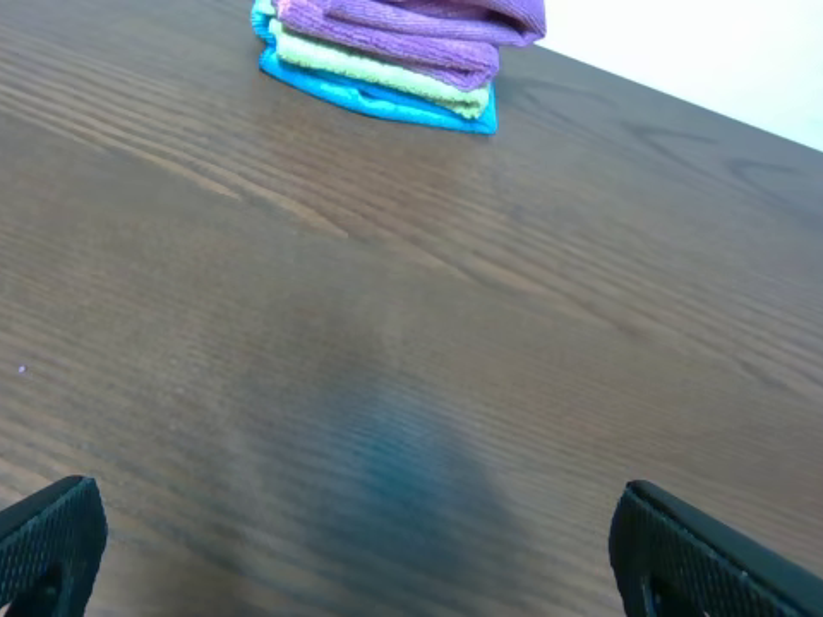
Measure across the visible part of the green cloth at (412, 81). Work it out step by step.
Actual size ~ 14.8 cm
Endpoints: (276, 39), (486, 105)
Size in pixels = sqrt((486 - 276)**2 + (105 - 39)**2) = 220 px
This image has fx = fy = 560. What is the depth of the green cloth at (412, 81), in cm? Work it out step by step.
Depth = focal length * actual size / size in pixels = 560 * 14.8 / 220 = 37.7 cm
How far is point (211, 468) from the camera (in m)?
0.211
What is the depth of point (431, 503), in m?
0.223
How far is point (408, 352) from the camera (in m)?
0.268
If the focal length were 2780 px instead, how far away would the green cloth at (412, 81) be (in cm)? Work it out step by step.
Depth = focal length * actual size / size in pixels = 2780 * 14.8 / 220 = 187.0 cm
